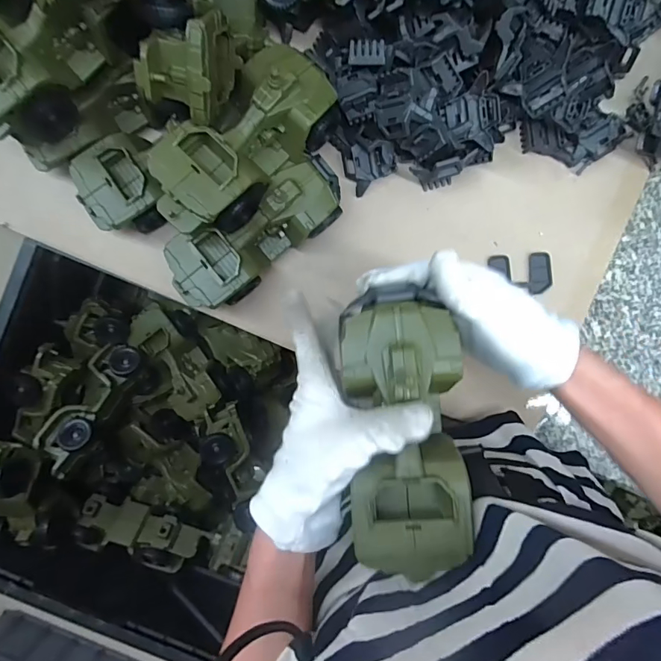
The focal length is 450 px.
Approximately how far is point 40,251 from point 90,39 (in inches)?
10.91

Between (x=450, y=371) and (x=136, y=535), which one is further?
(x=136, y=535)

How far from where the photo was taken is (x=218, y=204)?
37.8 centimetres

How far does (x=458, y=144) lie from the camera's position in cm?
44.4

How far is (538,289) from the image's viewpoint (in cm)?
49.7

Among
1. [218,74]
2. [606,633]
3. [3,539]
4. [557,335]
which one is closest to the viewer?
[606,633]

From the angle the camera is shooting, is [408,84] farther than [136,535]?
No

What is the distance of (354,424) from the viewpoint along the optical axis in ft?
0.958

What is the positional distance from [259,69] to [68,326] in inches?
18.34

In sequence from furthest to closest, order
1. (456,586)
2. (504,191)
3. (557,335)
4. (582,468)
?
(504,191) → (582,468) → (557,335) → (456,586)

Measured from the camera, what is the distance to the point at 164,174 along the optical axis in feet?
1.227

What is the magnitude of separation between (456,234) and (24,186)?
48.3 cm

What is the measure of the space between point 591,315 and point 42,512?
73.2cm

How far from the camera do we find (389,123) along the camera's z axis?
432 mm

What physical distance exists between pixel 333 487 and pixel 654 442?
0.218m

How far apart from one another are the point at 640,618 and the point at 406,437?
0.130 meters

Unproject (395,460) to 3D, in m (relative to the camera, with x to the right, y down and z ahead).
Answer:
(0.044, 0.087, 0.300)

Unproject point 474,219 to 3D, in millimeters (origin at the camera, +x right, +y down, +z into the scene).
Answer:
(160, -123, 499)

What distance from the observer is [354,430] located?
0.290 metres

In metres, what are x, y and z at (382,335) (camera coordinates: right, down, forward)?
(0.034, 0.003, 0.296)

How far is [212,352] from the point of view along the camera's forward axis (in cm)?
70.3

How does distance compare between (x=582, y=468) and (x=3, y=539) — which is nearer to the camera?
(x=582, y=468)

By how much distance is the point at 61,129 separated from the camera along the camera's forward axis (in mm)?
419
